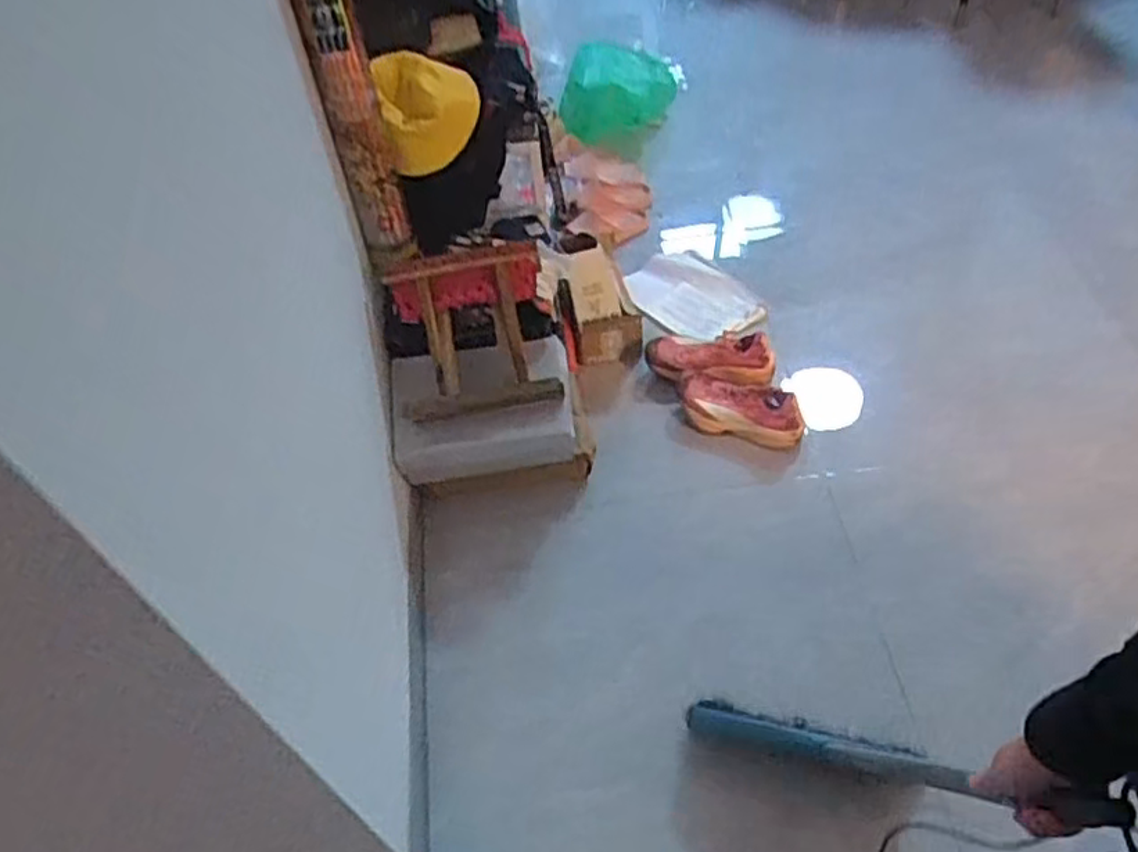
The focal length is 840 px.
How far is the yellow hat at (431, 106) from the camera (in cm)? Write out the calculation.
Edges: (415, 52), (415, 178)
Actual span across the view ≈ 21.9 cm
Apparent span = 178 − 52 = 126 px
Depth = focal length × actual span ÷ apparent span = 840 × 21.9 ÷ 126 = 146.0 cm
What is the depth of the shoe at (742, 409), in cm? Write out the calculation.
Edges: (680, 405), (804, 422)
Actual span across the view ≈ 25.3 cm
Apparent span = √((804 − 680)² + (422 − 405)²) = 125 px
Depth = focal length × actual span ÷ apparent span = 840 × 25.3 ÷ 125 = 170.0 cm
